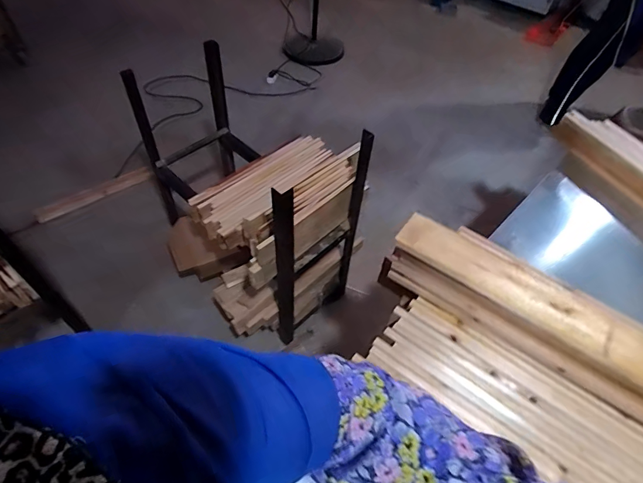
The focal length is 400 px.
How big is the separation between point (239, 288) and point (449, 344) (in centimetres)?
83.3

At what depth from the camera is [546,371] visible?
2.170 feet

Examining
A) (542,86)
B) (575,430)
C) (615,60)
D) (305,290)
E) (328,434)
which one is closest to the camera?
(328,434)

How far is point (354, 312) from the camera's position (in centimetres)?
165.0

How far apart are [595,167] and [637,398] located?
0.67m

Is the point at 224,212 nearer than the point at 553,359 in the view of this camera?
No

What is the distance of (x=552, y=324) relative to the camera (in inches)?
23.54

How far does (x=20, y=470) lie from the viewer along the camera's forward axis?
147mm

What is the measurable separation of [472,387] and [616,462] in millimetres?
221

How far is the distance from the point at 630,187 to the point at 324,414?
1.09m

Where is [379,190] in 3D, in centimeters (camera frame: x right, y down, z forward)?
(28.4, -25.2, 195.0)

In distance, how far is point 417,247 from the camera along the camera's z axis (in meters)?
0.66

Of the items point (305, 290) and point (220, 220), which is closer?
point (220, 220)

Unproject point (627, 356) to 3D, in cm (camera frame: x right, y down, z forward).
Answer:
(43.4, 16.2, 56.2)

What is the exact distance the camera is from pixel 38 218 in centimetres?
172.3

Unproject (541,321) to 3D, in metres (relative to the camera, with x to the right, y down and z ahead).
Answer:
(0.336, 0.122, 0.604)

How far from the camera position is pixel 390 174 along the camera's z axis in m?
1.94

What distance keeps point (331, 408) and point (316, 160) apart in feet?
3.58

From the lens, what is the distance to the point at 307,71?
8.338 feet

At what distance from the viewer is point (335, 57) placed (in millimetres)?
2571

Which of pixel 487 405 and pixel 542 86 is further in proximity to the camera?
pixel 542 86

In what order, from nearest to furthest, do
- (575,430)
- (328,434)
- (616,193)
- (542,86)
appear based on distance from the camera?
(328,434)
(575,430)
(616,193)
(542,86)

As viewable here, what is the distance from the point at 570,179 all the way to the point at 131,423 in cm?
121.7
